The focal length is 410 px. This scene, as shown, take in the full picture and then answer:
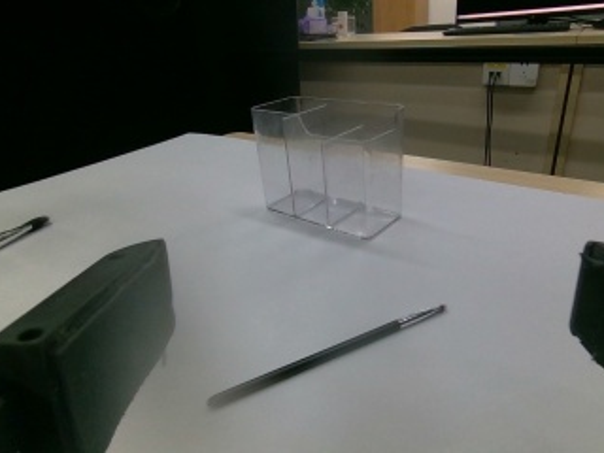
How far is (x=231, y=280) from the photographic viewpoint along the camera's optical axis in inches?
12.17

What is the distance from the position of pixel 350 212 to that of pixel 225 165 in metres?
0.270

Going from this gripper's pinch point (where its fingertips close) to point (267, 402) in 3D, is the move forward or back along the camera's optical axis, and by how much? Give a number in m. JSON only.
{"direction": "forward", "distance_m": 0.096}

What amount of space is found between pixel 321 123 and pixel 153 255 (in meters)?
0.322

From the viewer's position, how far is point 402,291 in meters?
0.274

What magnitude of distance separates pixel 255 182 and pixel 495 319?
12.66 inches

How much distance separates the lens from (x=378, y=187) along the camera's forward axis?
1.080ft

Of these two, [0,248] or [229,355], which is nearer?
[229,355]

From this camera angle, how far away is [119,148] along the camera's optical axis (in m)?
1.112

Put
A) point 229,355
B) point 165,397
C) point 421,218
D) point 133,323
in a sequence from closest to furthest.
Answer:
point 133,323
point 165,397
point 229,355
point 421,218

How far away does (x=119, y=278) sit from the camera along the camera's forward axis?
0.230 feet

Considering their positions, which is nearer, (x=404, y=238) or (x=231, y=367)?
(x=231, y=367)

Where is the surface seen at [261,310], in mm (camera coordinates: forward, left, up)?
(273, 26, -55)

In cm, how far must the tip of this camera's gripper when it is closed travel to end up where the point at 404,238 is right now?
23.4

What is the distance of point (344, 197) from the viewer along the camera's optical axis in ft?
1.100

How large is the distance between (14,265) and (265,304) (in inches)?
9.34

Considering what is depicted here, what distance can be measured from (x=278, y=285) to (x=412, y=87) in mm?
1431

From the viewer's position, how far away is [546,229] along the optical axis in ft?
1.061

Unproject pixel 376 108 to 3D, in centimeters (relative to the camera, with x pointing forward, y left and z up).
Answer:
(34.5, -6.4, 10.1)

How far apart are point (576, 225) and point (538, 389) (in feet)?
0.631

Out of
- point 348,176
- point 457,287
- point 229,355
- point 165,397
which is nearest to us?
point 165,397

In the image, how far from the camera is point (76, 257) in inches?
14.42

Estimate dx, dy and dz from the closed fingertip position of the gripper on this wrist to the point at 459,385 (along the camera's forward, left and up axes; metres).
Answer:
(0.089, -0.062, -0.074)

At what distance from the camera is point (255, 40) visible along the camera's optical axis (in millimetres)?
1413

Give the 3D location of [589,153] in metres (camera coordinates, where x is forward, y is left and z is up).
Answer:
(1.286, -0.957, 0.242)

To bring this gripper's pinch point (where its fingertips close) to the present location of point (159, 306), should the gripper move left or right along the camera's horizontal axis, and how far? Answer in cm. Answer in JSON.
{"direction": "left", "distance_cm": 4.4}

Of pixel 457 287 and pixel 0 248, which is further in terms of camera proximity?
pixel 0 248
